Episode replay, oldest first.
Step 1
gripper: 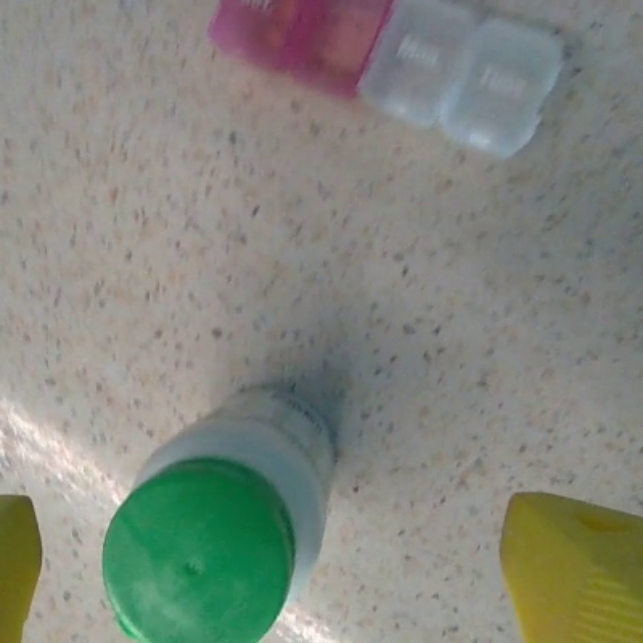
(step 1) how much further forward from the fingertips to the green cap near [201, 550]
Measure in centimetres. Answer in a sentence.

Moving straight along its axis, the tool tip reaches the level of the green cap near [201, 550] after 2.4 cm.

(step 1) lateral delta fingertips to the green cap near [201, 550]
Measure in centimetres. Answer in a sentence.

The off-center distance of the green cap near [201, 550] from the gripper centerline is 1.3 cm to the left.

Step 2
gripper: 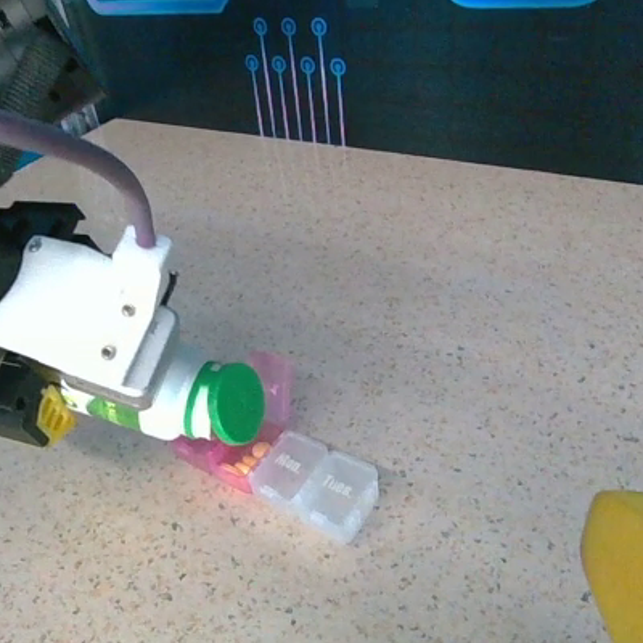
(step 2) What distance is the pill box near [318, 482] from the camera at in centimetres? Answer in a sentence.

From the lens, the pill box near [318, 482] is about 31.1 cm away.

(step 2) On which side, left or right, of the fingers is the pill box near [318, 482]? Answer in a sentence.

To grasp the pill box near [318, 482], the jaws have to slide right.

